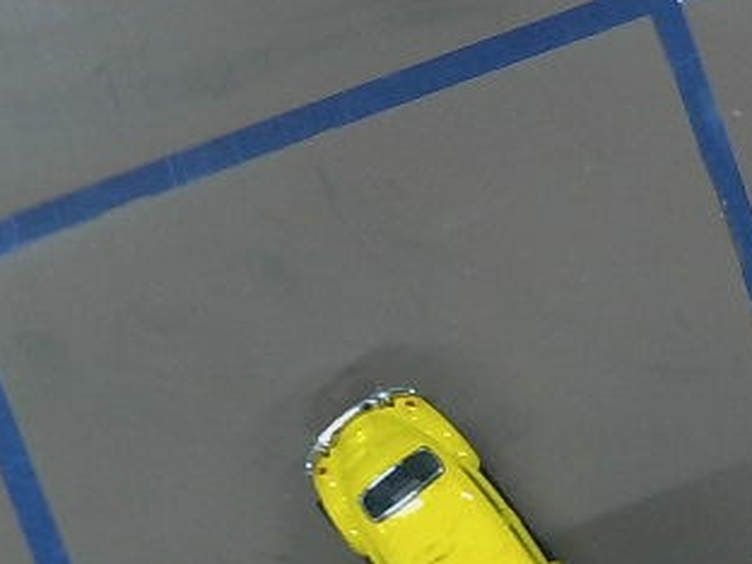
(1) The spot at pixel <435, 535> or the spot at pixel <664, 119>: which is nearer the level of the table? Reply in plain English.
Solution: It's the spot at pixel <664, 119>.
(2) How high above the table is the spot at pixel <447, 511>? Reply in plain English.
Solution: It's 3.2 cm up.
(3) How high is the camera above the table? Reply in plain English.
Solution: It's 34.9 cm up.
